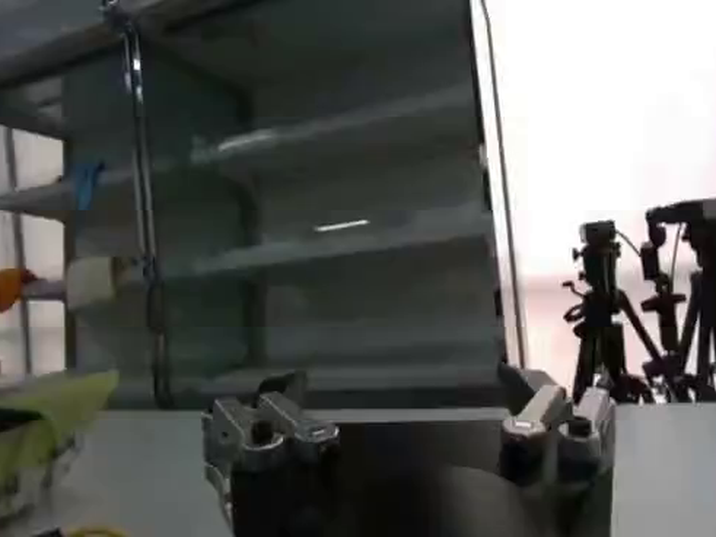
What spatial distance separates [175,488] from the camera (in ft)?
1.683

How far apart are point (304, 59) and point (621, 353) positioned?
1363mm

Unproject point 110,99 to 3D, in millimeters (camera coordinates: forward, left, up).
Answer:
(1899, 932, 634)

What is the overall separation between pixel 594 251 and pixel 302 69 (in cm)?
119.7

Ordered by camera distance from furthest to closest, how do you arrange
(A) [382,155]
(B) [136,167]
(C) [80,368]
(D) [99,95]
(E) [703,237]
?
1. (C) [80,368]
2. (D) [99,95]
3. (A) [382,155]
4. (B) [136,167]
5. (E) [703,237]

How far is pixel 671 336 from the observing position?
1.114 meters

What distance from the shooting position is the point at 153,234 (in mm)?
1412

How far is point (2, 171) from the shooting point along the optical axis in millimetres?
2664

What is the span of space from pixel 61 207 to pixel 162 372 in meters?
0.885

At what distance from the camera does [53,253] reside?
253.8 centimetres

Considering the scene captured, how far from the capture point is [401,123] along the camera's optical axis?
1330 mm

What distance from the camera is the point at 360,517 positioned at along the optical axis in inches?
4.69

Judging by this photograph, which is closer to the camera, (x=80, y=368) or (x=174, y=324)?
(x=174, y=324)

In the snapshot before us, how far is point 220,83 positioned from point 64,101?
61.9 centimetres

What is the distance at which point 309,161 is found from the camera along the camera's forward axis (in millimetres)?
1616

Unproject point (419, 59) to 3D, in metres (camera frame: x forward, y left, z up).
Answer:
(1.640, -0.211, 0.709)

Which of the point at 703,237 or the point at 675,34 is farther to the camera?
the point at 675,34
